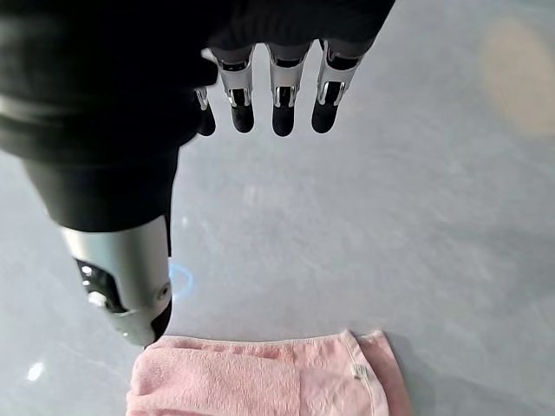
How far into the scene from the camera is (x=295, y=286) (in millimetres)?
392

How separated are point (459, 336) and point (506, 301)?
0.08 m

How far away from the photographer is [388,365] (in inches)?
14.39

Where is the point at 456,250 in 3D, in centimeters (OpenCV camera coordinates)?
(26.7, 4.1, 38.1)

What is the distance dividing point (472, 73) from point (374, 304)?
374 mm

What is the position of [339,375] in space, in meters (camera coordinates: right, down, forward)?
(0.092, 0.190, 0.336)

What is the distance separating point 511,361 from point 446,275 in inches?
5.44

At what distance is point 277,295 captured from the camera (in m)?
0.39

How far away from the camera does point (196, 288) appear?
40.3 centimetres

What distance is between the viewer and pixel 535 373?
35.6 centimetres

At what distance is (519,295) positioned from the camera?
369 millimetres

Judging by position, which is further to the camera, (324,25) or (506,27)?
(506,27)

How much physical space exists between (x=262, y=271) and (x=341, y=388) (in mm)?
171

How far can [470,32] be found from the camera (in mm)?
417

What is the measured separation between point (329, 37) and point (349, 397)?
33.9cm

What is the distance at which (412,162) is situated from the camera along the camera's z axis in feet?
1.31

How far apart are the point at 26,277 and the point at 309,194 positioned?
45.9 centimetres

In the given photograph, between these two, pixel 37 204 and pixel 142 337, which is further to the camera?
pixel 37 204

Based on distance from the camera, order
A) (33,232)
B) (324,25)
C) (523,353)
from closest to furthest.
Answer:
1. (324,25)
2. (523,353)
3. (33,232)

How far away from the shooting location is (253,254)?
40.2 cm

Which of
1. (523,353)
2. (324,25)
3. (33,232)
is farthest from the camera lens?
(33,232)

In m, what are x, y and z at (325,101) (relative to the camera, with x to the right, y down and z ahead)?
(0.030, -0.059, 0.134)
